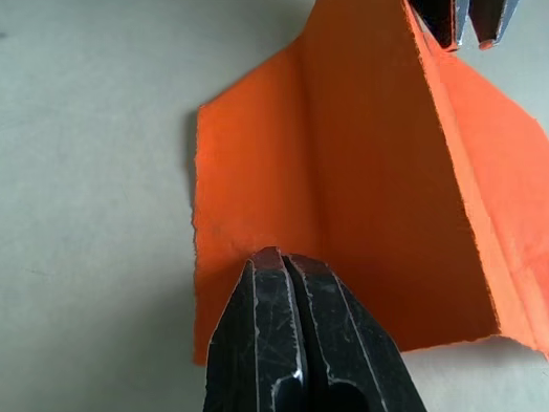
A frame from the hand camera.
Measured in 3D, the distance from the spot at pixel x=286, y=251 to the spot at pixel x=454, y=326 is 46 mm.
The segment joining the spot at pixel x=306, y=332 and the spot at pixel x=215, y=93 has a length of 91 mm.
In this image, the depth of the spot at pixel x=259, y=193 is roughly 117 mm.
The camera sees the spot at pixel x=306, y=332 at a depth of 68 mm.
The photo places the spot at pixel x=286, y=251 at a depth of 109 mm.
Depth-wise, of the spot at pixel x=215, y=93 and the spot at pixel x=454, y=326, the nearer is the spot at pixel x=454, y=326.
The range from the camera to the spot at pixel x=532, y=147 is 143 mm.
